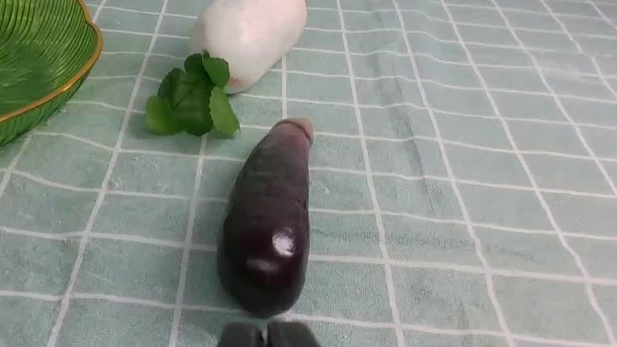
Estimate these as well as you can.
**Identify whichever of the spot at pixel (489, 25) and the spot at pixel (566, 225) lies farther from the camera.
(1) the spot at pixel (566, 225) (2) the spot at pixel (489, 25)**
2

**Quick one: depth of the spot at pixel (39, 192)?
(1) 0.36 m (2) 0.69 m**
1

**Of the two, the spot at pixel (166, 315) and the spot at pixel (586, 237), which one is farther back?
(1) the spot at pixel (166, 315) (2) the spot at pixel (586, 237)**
2

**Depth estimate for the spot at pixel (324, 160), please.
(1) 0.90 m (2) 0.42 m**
2

